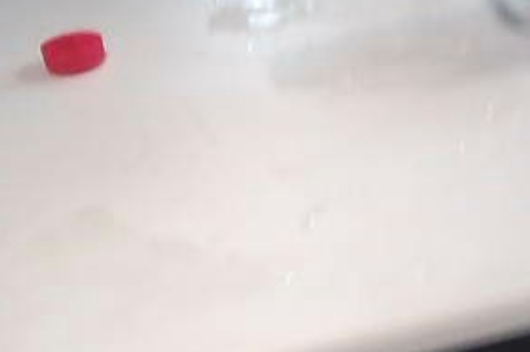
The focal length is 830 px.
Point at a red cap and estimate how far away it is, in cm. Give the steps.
Pixel: (70, 54)
Opposite edges: (44, 58), (103, 47)
Span in pixels = sqrt((103 - 44)^2 + (58 - 47)^2) = 60 px
Real span ≈ 3.2 cm
Distance from the camera = focal length * real span / span in pixels = 830 * 3.2 / 60 = 44.3 cm
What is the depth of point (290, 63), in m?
0.408
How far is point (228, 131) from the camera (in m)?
0.353
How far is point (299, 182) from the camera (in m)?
0.311
